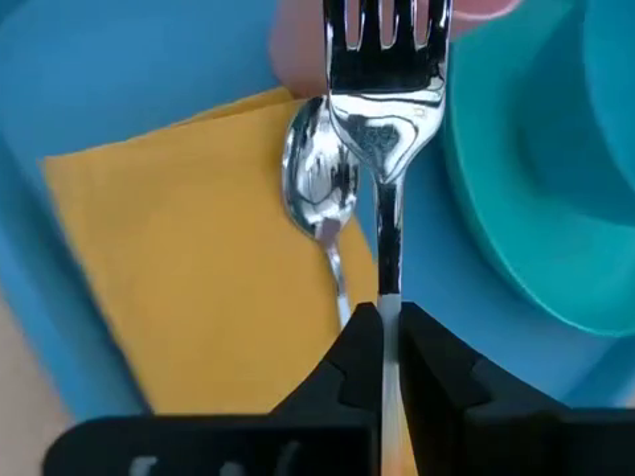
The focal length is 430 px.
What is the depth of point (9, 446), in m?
0.158
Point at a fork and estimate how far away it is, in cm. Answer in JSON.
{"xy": [385, 77], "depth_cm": 8.9}
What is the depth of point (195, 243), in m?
0.190
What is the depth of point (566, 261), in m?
0.291
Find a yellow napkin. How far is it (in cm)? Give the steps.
Pixel: (209, 275)
Edges: (99, 302), (309, 239)
Size in pixels = √((309 - 99)² + (302 - 239)²) = 219 px
Real size ≈ 9.6 cm
Distance = focal length · real size / size in pixels = 430 · 9.6 / 219 = 18.8 cm
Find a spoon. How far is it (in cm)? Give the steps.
Pixel: (318, 160)
Edges: (287, 212), (352, 212)
Size in pixels = 352 - 287 = 65 px
Real size ≈ 3.2 cm
Distance = focal length · real size / size in pixels = 430 · 3.2 / 65 = 21.2 cm
